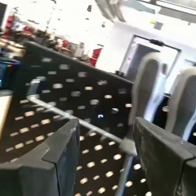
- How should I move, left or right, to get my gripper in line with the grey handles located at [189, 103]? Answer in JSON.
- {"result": "right"}
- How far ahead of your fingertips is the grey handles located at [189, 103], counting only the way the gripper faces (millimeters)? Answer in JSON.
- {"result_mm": 53}
